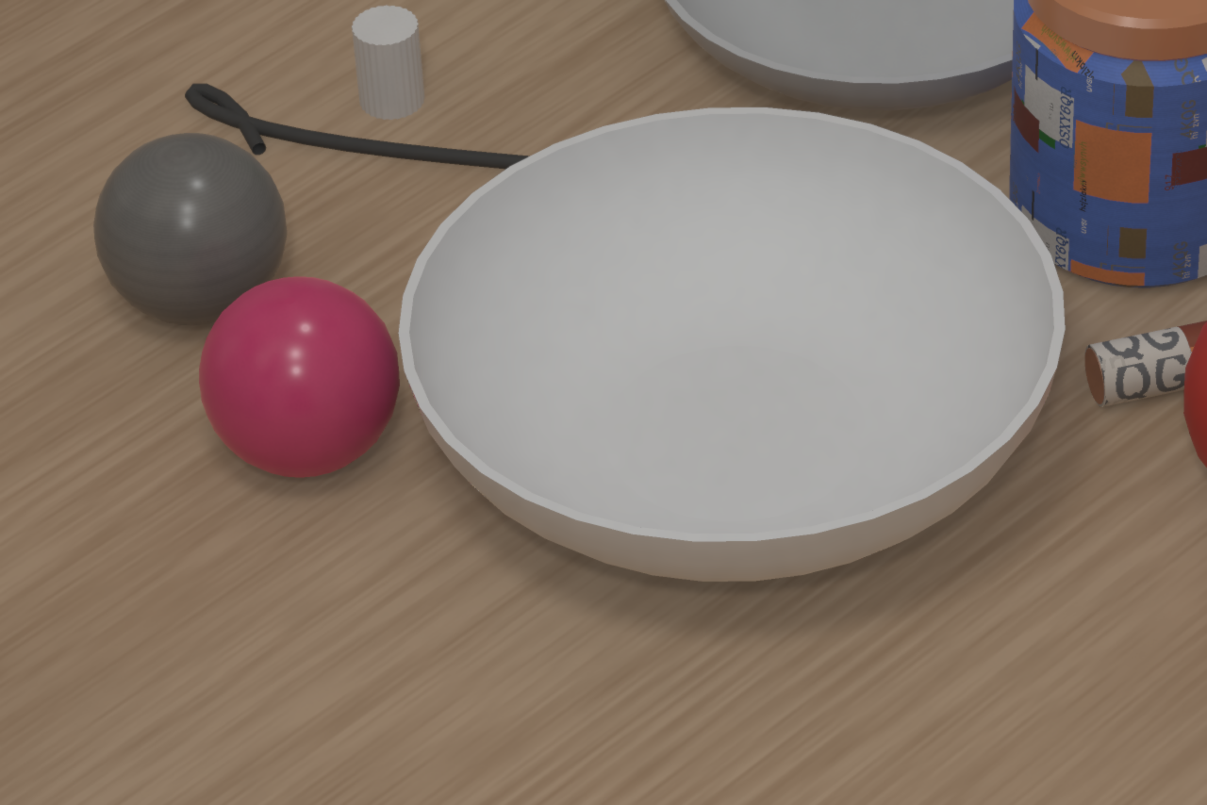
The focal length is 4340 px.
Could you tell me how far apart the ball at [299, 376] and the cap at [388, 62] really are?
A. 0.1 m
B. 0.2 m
B. 0.2 m
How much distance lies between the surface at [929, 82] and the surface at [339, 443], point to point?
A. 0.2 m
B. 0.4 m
A. 0.2 m
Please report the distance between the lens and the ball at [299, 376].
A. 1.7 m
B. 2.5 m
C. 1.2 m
C. 1.2 m
